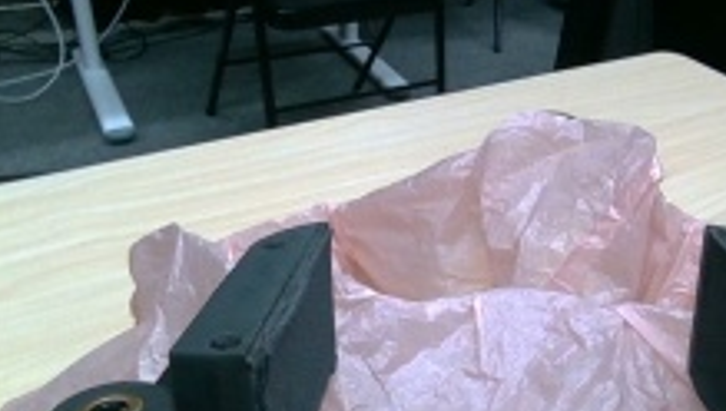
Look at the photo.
In this picture, how far from the camera is the spot at pixel (701,326)?
9.9 centimetres

Please compare the spot at pixel (71,180) and the spot at pixel (280,402) and say which is nearer to the camera.
the spot at pixel (280,402)

If you stretched a string from the spot at pixel (701,309) straight to the spot at pixel (363,177), how long would it be?
42.1 centimetres

How much more remote from the camera is the spot at pixel (416,24) than the spot at pixel (363,177)?
194.9 centimetres

How far into the scene is the spot at pixel (127,197), counting from the camera?
48.3 centimetres

Estimate, in the real 3D scene, the distance from the spot at pixel (280,402) to the spot at pixel (127,197).
43.1 centimetres

What's the distance to the spot at pixel (701,309) from the camera position?
9.9 centimetres

How much distance lies between the spot at pixel (71,180) and the spot at pixel (416,24), point to point?
208.9 centimetres

